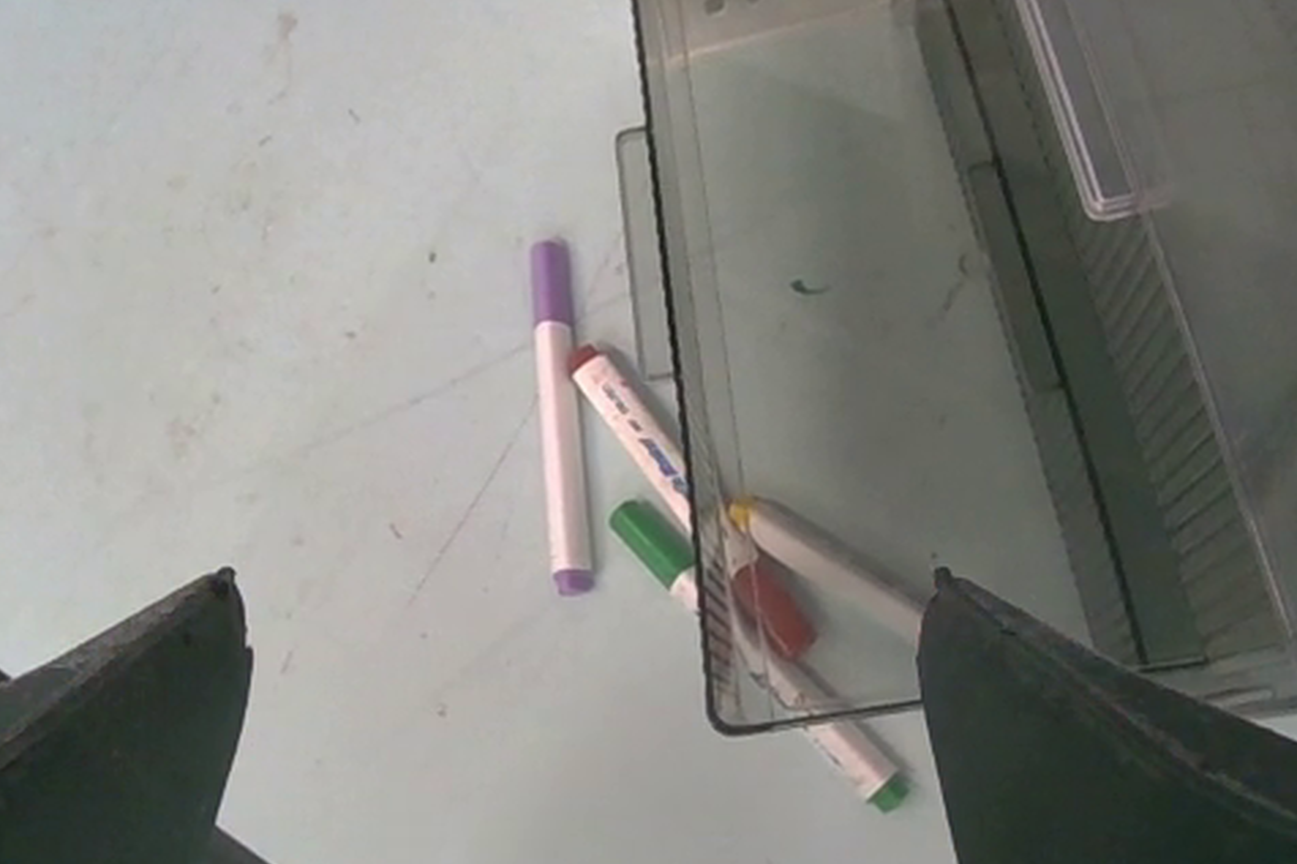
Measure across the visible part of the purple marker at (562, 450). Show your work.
True size: about 12.3 cm
Endpoints: (546, 240), (573, 591)
Apparent size = sqrt((573 - 546)^2 + (591 - 240)^2) = 352 px
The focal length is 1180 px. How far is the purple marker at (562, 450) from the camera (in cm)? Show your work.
Distance from the camera = focal length * true size / apparent size = 1180 * 12.3 / 352 = 41.2 cm
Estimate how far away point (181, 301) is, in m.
0.445
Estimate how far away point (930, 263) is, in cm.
38.3
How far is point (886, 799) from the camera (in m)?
0.340
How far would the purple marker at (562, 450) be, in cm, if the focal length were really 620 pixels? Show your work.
Distance from the camera = focal length * true size / apparent size = 620 * 12.3 / 352 = 21.7 cm
